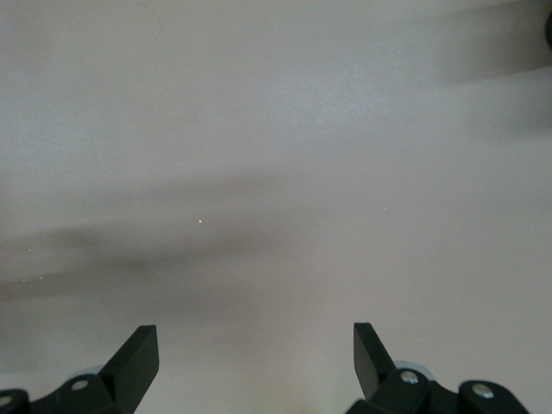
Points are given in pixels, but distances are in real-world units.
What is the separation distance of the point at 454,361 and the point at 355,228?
31.8 cm

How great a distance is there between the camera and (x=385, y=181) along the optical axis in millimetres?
540

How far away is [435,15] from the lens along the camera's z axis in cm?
48.5

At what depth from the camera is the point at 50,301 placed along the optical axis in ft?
1.986

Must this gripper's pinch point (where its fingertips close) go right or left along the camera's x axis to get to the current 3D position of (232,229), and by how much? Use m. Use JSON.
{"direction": "left", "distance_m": 0.067}

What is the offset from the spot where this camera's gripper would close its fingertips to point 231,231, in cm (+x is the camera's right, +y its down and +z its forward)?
(-6.8, -2.0, 40.3)

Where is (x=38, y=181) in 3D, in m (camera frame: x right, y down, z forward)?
(-0.404, -0.045, 0.557)

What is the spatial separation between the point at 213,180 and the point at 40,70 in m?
0.318

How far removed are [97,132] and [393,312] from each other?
0.587 meters

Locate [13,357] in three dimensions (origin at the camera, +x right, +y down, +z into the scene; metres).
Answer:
(-0.506, 0.285, 0.632)

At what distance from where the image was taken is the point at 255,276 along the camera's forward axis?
0.583 metres

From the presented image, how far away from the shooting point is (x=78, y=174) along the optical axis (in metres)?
0.553

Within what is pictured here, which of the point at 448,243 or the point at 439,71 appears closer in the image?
the point at 439,71

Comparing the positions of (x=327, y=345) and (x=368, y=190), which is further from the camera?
(x=327, y=345)

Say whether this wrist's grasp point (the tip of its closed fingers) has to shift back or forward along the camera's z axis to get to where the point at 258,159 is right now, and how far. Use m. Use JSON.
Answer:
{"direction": "forward", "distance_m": 0.375}

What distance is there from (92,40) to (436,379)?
32.56 inches

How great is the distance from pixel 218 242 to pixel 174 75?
0.277 m

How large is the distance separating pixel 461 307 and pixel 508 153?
0.273 metres

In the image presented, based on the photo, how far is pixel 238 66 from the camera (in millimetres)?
509

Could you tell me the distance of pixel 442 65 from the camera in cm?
49.9

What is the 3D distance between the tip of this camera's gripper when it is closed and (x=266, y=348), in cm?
49.2

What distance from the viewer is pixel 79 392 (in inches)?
3.95

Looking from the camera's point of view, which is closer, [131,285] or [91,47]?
[91,47]

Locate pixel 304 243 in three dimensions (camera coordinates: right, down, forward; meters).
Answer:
(0.045, 0.060, 0.568)

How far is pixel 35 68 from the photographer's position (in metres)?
0.518
